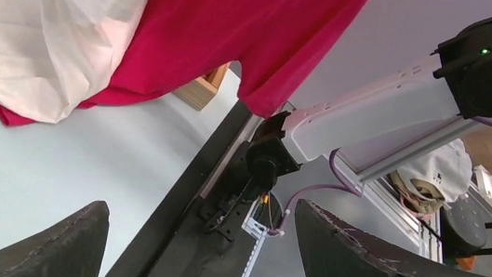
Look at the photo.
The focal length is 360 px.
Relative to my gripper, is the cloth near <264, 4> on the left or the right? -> right
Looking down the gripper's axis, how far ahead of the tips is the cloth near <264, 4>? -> 36.9 centimetres
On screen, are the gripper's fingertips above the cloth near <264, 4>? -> no
